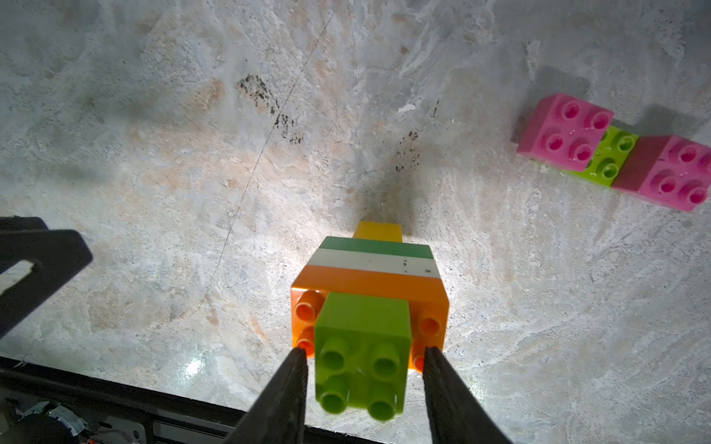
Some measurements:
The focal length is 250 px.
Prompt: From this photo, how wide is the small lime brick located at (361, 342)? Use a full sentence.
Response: The width across the small lime brick located at (361, 342) works out to 30 millimeters.

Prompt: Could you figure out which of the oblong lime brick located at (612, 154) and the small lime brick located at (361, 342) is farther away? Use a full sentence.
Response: Comparing the small lime brick located at (361, 342) and the oblong lime brick located at (612, 154), the more distant object is the oblong lime brick.

